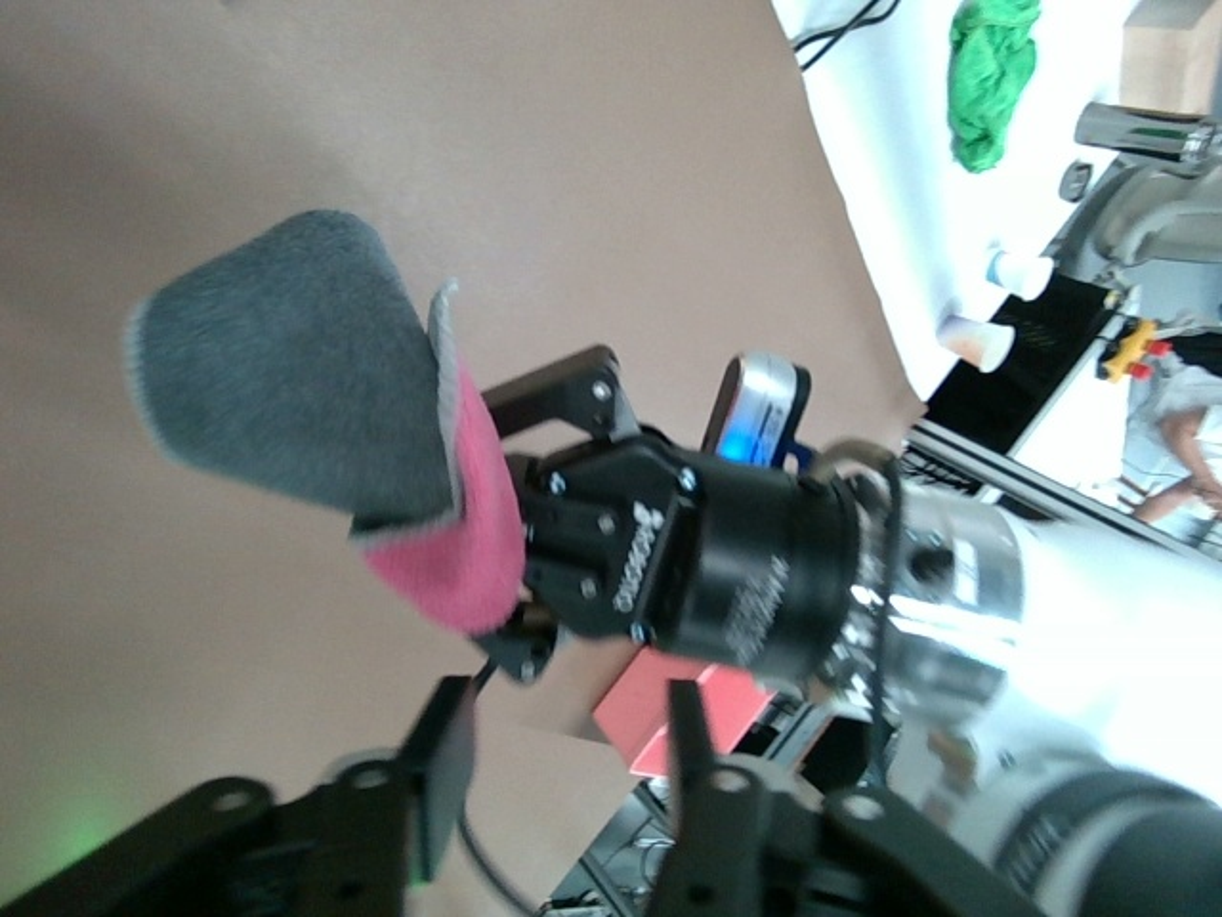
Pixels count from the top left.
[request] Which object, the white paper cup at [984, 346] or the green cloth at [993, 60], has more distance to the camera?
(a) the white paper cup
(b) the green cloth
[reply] (a)
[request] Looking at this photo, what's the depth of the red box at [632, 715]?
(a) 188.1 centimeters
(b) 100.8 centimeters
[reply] (b)
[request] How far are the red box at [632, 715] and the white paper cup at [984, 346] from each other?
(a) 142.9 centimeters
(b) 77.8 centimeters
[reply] (b)
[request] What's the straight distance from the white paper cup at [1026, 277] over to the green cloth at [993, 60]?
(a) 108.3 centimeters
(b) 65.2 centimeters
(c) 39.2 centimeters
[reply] (c)
